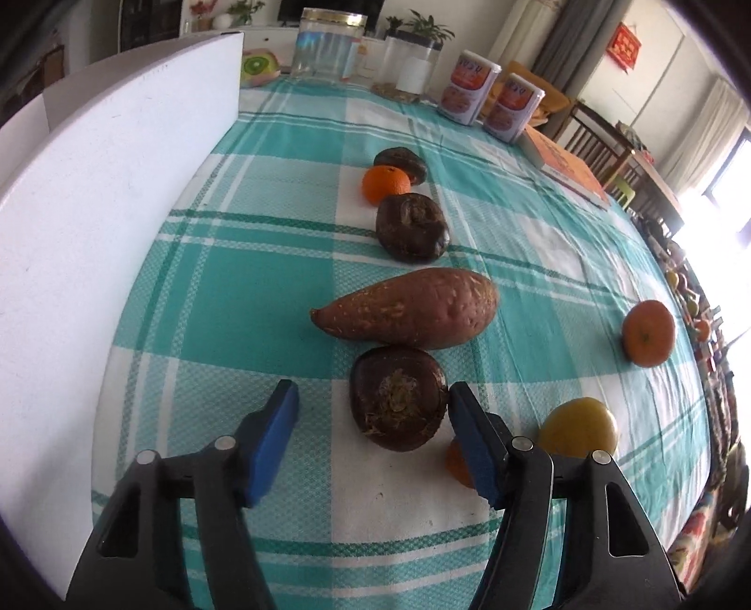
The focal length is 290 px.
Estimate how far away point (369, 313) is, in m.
0.12
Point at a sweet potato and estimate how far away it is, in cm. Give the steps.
Position in the image: (439, 308)
Edge pixels: (404, 274), (404, 345)
Apparent size = 345 - 274 = 71 px
Physical size ~ 3.2 cm
Depth = focal length * physical size / apparent size = 290 * 3.2 / 71 = 13.1 cm
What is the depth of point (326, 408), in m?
0.12
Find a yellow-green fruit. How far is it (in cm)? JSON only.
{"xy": [580, 426], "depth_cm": 10.9}
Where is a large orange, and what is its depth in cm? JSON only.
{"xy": [381, 180], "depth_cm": 18.6}
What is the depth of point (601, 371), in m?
0.18
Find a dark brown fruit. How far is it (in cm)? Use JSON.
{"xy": [397, 386], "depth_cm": 11.2}
